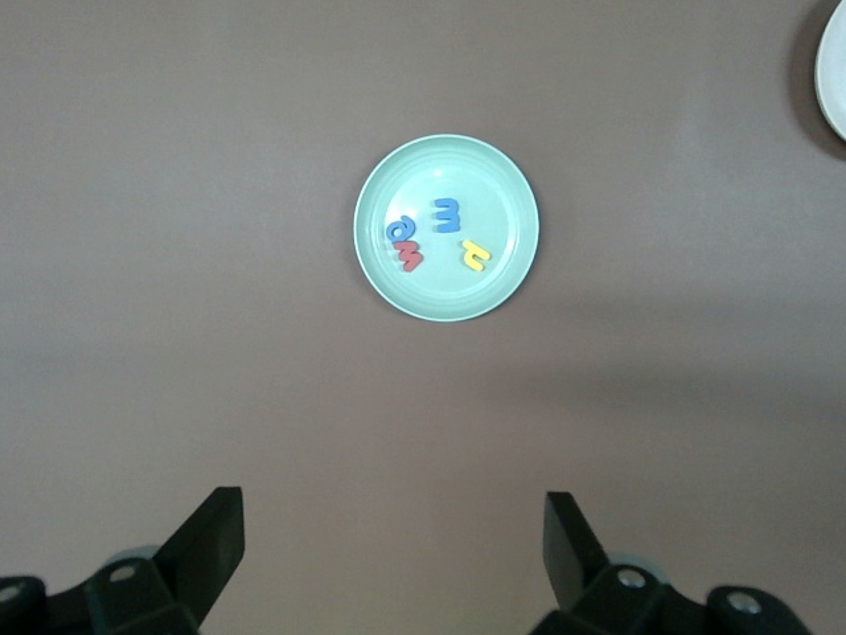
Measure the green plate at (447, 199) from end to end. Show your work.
Physical size ~ 19.9 cm
Endpoints: (446, 135), (446, 320)
Apparent size = 320 - 135 = 185 px
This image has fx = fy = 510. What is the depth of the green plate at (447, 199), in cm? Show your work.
Distance = focal length * physical size / apparent size = 510 * 19.9 / 185 = 54.9 cm
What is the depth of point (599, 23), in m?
0.540
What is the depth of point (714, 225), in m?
0.567
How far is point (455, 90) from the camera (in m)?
0.556
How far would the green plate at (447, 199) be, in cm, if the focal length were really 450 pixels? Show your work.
Distance = focal length * physical size / apparent size = 450 * 19.9 / 185 = 48.4 cm
